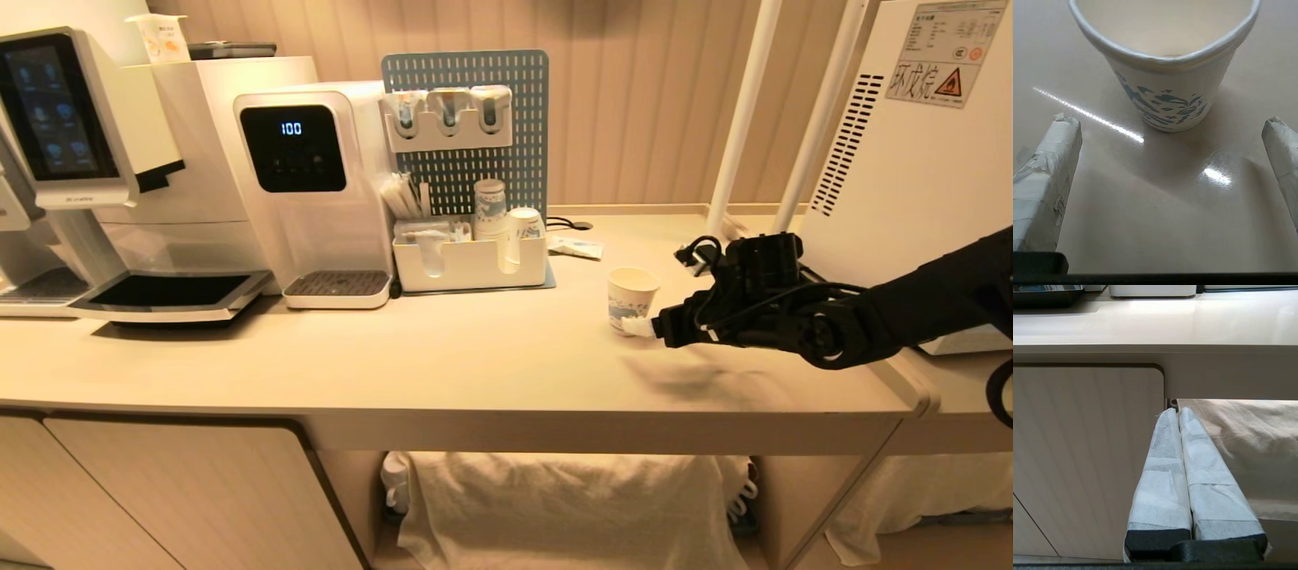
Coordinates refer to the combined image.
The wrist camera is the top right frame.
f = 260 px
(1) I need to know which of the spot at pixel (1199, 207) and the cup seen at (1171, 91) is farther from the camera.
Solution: The spot at pixel (1199, 207)
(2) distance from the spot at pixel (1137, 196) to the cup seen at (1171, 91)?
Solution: 7.4 cm
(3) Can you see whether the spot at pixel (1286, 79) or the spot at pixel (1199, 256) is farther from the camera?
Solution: The spot at pixel (1286, 79)
